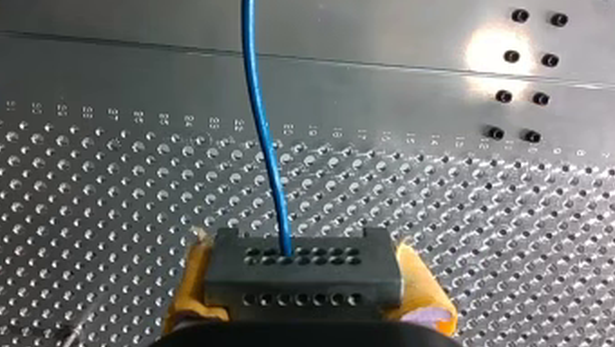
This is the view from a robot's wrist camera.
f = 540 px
Along the camera's viewing axis, point [6, 140] is 434 mm out.
The estimated depth of point [35, 53] from the camera is 416 mm.
Point [512, 114] lies at roughly 442 mm from the camera.
Point [491, 338] is farther from the camera than point [221, 44] by 83 mm.
